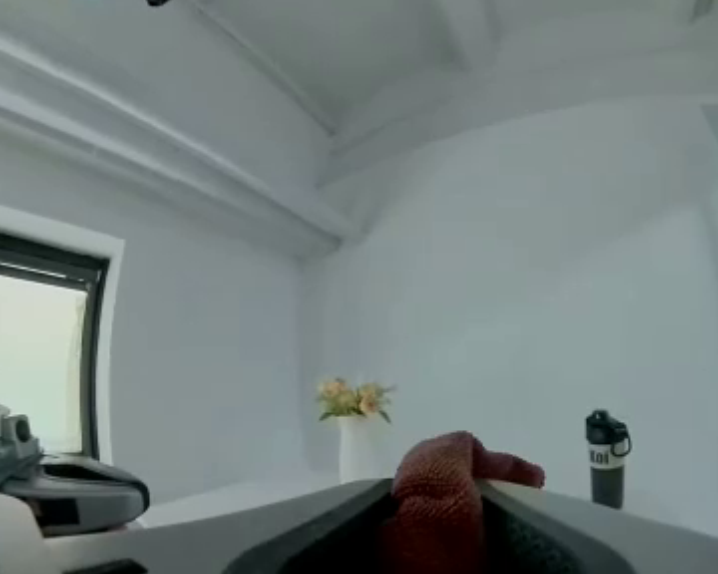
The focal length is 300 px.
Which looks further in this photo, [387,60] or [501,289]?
[387,60]

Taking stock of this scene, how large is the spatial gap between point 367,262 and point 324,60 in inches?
62.84

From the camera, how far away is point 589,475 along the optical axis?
800 mm

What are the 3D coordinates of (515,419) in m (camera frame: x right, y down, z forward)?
(0.636, 0.547, 1.050)

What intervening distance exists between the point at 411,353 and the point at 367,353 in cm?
26.5

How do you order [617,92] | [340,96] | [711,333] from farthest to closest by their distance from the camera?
[340,96] → [617,92] → [711,333]

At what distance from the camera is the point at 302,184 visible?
2122 millimetres

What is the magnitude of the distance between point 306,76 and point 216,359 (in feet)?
6.842

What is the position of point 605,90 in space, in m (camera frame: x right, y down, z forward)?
(1.187, -1.092, 1.119)

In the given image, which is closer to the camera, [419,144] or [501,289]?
[501,289]

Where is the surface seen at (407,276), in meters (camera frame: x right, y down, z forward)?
(0.248, -0.059, 1.547)

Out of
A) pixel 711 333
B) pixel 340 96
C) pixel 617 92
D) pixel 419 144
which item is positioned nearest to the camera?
pixel 711 333

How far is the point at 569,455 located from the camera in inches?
34.44

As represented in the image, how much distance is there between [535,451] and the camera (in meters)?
0.962

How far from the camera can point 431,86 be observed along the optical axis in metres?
1.887

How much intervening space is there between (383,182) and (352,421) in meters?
1.475

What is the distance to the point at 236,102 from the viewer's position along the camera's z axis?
5.778 ft

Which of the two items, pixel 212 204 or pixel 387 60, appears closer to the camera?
pixel 212 204

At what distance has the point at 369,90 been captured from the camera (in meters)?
2.287

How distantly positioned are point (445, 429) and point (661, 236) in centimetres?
127.8

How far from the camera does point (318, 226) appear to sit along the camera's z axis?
1.769m

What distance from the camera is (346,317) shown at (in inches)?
68.35

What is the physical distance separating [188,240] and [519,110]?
182.3 centimetres
